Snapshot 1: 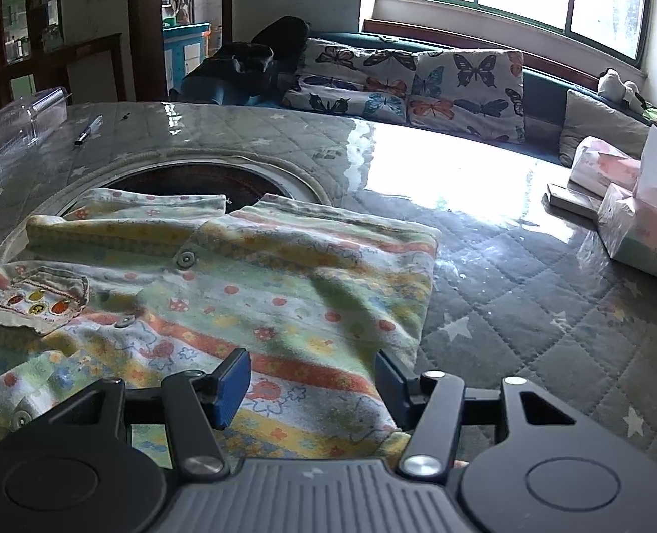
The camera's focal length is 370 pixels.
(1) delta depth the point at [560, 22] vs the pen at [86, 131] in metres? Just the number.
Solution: 1.4
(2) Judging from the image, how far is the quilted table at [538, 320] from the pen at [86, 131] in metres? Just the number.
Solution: 0.6
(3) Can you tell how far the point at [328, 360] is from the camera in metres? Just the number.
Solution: 0.2
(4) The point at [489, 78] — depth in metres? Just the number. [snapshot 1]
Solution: 1.5
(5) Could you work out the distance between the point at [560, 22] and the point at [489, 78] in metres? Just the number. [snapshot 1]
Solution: 1.3
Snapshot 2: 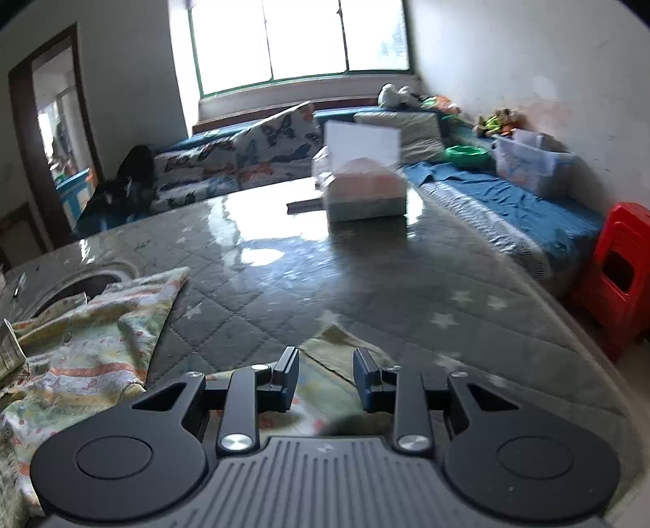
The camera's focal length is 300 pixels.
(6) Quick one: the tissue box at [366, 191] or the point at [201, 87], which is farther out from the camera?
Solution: point at [201, 87]
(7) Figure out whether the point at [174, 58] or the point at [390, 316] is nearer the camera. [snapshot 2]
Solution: point at [390, 316]
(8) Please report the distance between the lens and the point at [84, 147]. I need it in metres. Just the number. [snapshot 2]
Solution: 3.0
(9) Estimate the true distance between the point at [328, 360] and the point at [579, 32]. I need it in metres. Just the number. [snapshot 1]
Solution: 3.0
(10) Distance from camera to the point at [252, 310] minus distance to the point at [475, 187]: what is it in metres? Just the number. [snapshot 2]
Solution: -1.0
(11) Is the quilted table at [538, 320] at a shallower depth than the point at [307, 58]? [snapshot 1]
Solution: yes
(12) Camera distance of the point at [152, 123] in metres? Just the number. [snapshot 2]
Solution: 1.7
